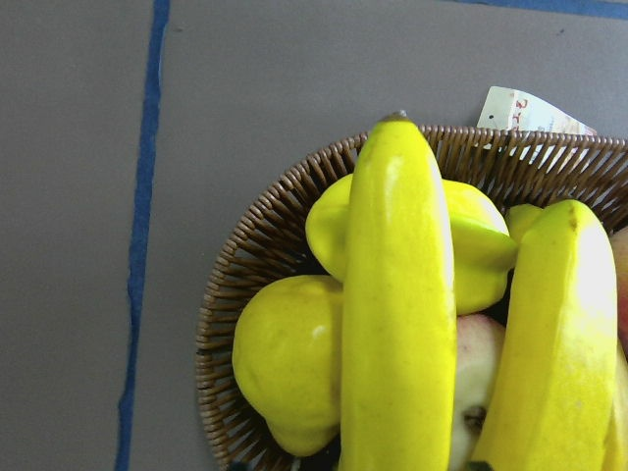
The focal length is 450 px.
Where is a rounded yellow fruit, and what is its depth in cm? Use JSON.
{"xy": [287, 340], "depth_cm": 18.5}
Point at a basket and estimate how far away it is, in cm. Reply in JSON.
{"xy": [540, 169], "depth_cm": 24.4}
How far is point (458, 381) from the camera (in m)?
0.191
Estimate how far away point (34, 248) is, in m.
0.260
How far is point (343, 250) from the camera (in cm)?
20.5
